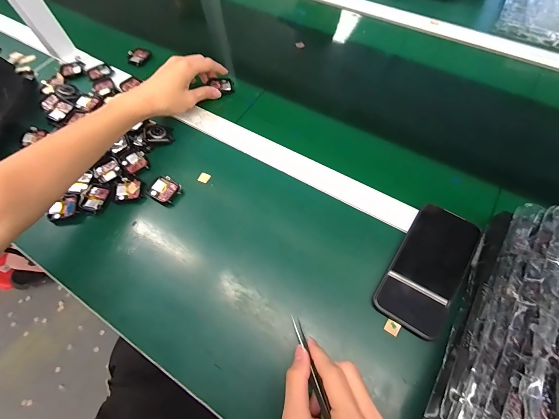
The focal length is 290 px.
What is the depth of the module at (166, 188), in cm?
43.3
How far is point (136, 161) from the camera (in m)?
0.456
